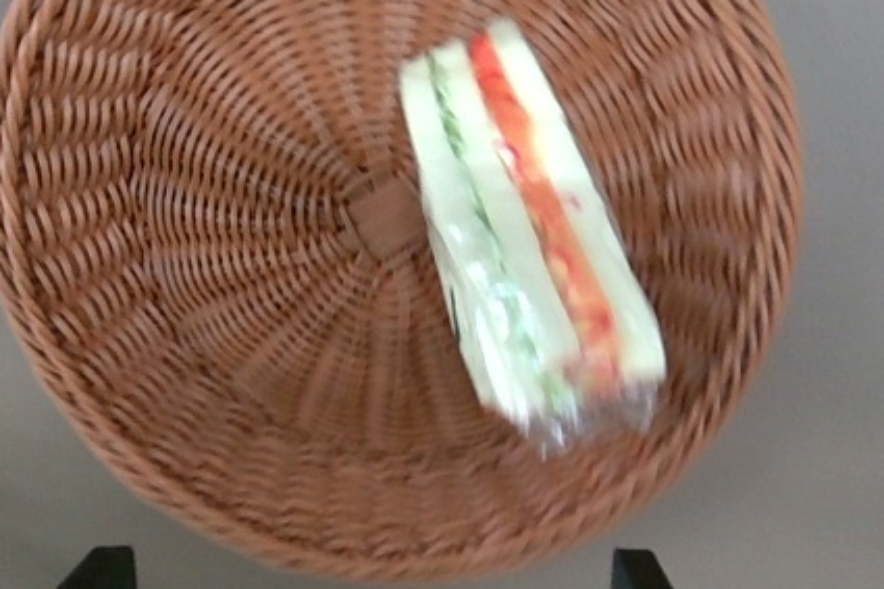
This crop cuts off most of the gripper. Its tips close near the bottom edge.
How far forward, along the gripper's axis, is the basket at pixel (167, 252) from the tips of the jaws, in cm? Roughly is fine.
19 cm
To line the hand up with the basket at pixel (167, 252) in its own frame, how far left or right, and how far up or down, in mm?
left: 102 mm and up: 43 mm
